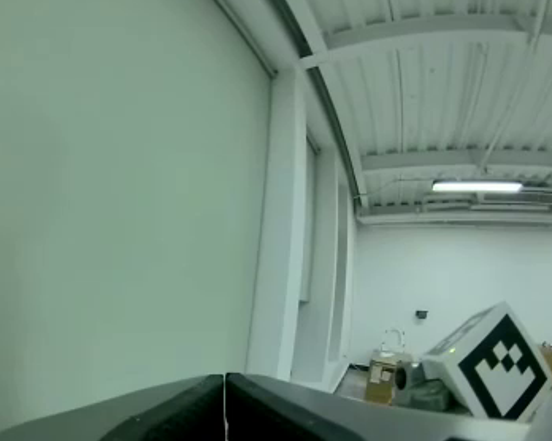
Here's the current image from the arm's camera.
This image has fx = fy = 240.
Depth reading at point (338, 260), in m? 2.68
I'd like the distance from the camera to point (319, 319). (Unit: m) 1.80
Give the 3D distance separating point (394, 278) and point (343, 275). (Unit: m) 1.42
